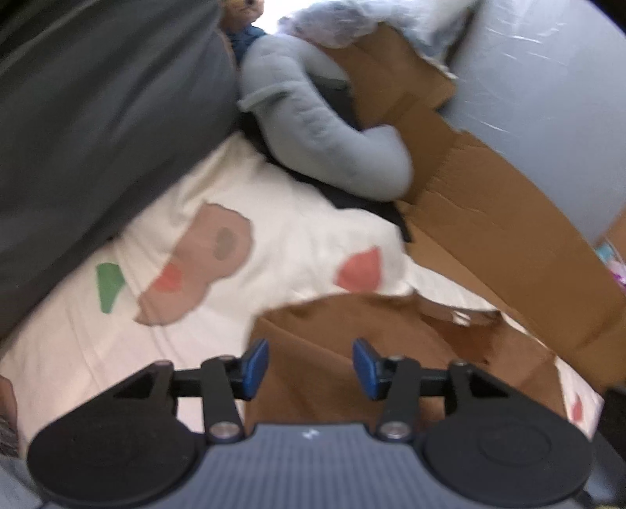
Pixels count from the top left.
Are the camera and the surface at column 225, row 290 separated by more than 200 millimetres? Yes
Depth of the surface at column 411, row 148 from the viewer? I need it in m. ~0.480 metres
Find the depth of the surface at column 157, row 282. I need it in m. ~0.271 metres
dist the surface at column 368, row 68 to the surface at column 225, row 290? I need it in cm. ~42.2 centimetres
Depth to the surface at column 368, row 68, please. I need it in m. ~0.415 metres
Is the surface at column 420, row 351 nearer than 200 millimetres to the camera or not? No
